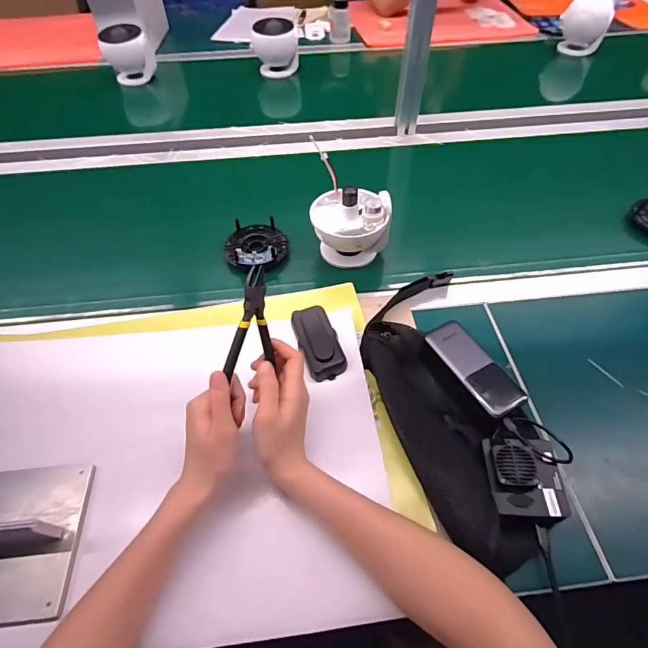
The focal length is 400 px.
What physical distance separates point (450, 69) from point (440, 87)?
5.8 cm

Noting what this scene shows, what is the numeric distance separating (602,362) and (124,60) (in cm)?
123.2

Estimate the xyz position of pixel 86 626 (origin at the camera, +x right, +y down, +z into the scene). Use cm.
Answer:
(-19.9, 25.4, 33.7)

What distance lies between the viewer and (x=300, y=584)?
406mm

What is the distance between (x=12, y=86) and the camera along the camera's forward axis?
3.553 feet

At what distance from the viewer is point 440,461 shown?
425 millimetres

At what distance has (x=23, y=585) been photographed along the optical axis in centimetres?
38.6

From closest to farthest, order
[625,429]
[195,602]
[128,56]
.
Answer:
[195,602] → [625,429] → [128,56]

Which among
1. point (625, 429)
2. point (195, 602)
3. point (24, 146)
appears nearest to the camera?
point (195, 602)

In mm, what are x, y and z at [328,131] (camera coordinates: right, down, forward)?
(10, -422, 880)

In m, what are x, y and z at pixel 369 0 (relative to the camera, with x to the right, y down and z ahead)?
(0.147, -1.032, 1.283)

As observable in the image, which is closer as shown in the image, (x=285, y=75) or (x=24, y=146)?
(x=24, y=146)

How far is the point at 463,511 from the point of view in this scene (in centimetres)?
38.9

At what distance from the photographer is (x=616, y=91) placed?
59.88 inches

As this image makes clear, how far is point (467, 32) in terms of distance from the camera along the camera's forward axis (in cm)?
125.6

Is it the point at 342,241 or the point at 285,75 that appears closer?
the point at 342,241

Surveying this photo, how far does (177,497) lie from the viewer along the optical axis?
37.3 centimetres

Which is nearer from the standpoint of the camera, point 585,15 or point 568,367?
point 568,367

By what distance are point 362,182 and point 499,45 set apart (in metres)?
0.728

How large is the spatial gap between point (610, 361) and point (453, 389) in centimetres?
21.5

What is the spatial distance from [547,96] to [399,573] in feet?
4.494

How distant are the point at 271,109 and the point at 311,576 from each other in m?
1.150

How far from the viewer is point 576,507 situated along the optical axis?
42.4 centimetres
